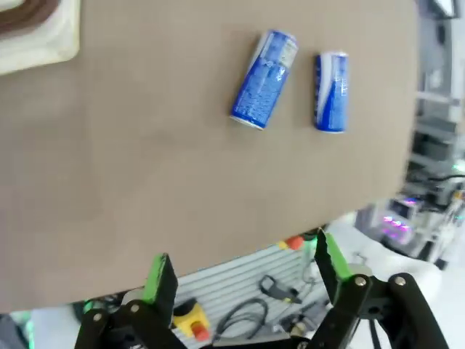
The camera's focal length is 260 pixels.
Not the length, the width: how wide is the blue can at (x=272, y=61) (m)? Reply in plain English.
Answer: To grasp the blue can at (x=272, y=61), the gripper must open about 0.051 m.
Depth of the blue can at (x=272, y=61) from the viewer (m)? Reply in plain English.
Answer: The range from the camera to the blue can at (x=272, y=61) is 0.314 m.
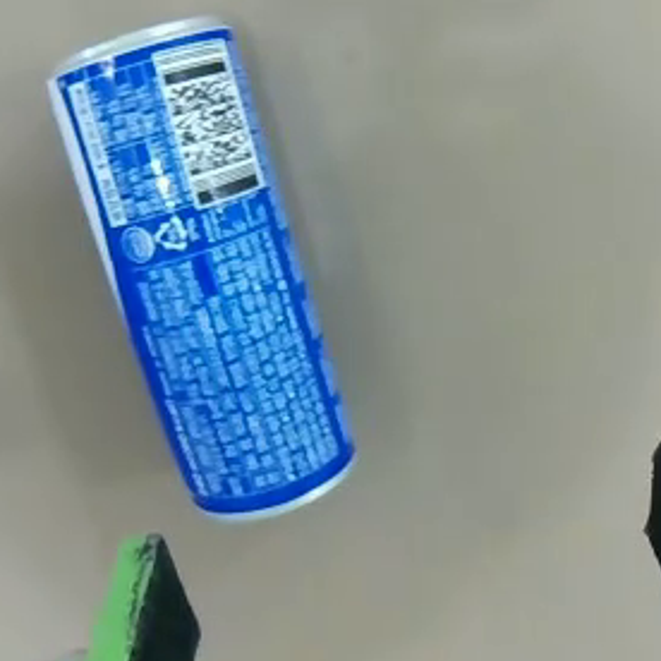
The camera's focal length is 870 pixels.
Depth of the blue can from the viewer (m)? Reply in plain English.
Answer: The range from the camera to the blue can is 0.206 m.
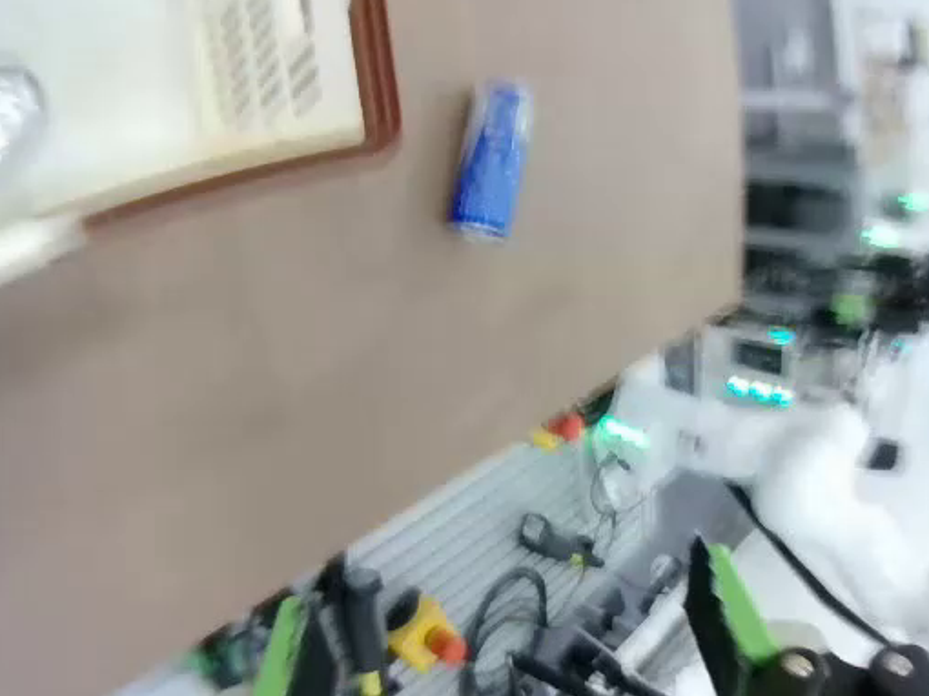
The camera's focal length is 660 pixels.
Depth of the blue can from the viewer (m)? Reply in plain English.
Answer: The range from the camera to the blue can is 0.525 m.
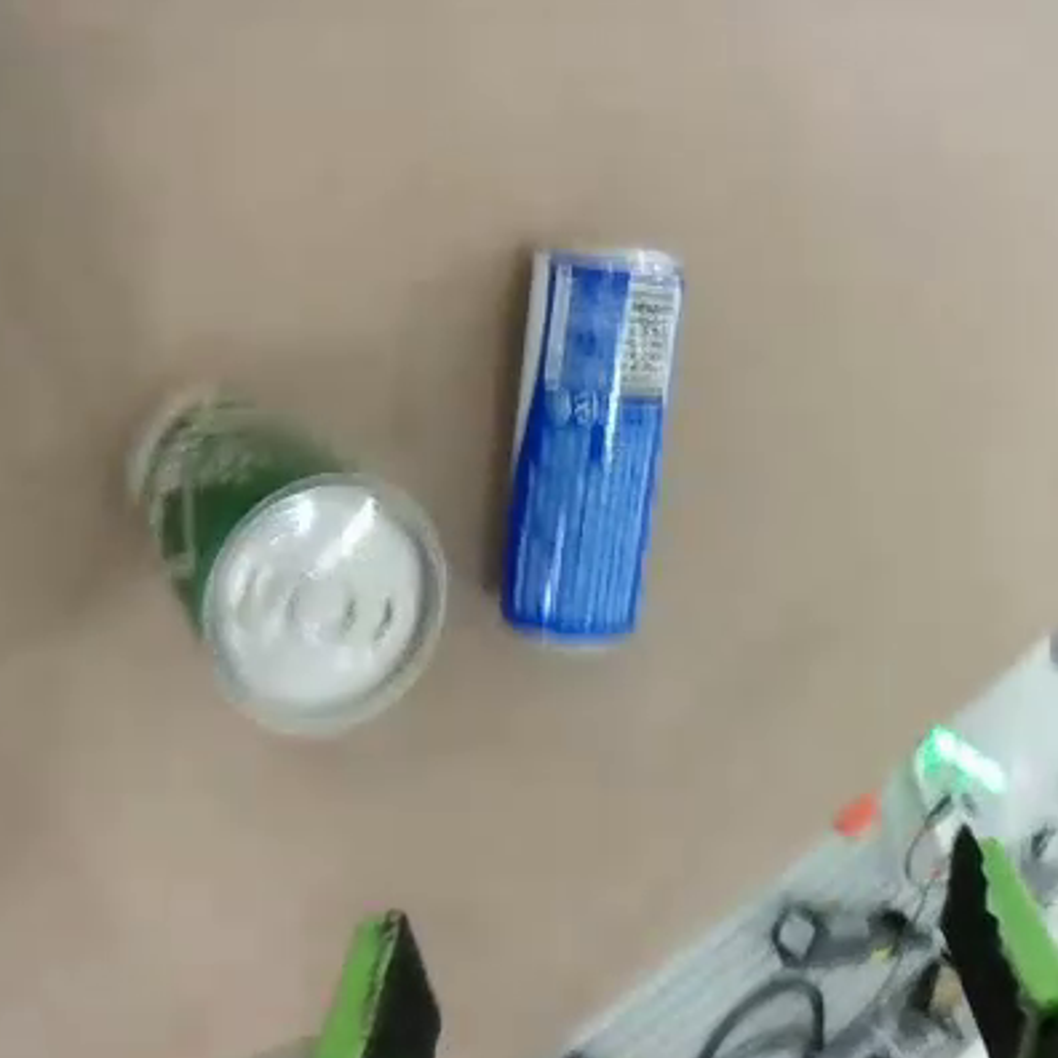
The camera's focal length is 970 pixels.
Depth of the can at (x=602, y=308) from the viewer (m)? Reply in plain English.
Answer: The range from the camera to the can at (x=602, y=308) is 0.298 m.
